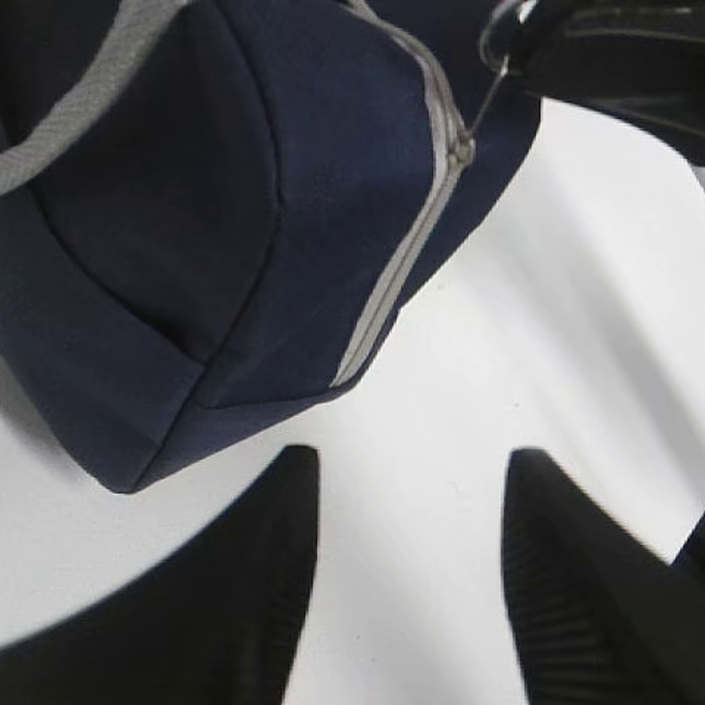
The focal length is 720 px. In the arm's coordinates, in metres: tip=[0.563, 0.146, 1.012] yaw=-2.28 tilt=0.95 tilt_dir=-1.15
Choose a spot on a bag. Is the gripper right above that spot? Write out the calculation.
Bag: pixel (157, 221)
Where the gripper would land: (111, 615)
Offset right in the image ≈ -0.038 m, ignoring height (the point only appears right of the landing spot because of the viewpoint)
Offset up in the image ≈ 0.090 m
Image right, in the arm's axes = (cos(yaw), sin(yaw)) = (cos(-2.28), sin(-2.28)) = (-0.651, -0.759)
Image up, in the arm's axes = (-sin(yaw), cos(yaw)) = (0.759, -0.651)
Move = offset right × image right + offset up × image up = -0.038 × (-0.651, -0.759) + 0.090 × (0.759, -0.651) = (0.093, -0.030) m
New position = tip + move = (0.563, 0.146) + (0.093, -0.030) = (0.656, 0.116) m
Length of the move = √(0.093² + (-0.030)²) = 0.098 m
Lined up (within 0.02 m)? 0.098 ≥ 0.02, so no
